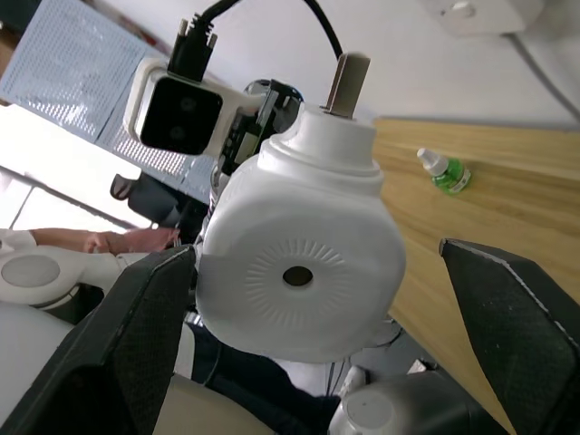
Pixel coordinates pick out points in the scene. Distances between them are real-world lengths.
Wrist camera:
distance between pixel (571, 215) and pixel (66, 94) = 1.288 meters
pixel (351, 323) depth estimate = 0.105 meters
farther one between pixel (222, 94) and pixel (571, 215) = Pixel (571, 215)
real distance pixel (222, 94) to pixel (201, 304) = 0.142 meters
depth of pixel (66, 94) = 1.095 meters
